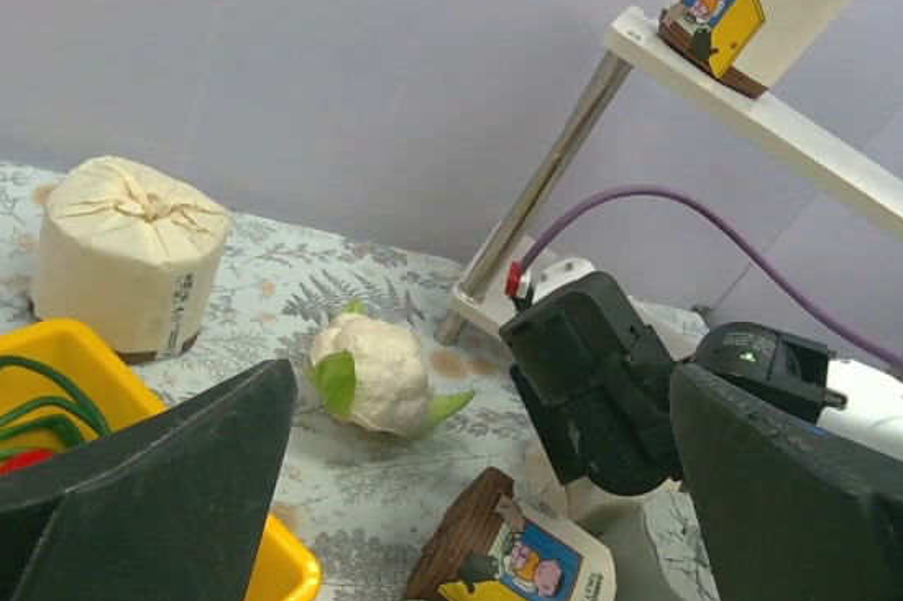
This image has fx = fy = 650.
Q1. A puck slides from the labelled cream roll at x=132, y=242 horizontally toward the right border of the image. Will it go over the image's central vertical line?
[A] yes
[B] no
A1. A

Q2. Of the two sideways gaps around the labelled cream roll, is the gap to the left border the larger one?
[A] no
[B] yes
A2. A

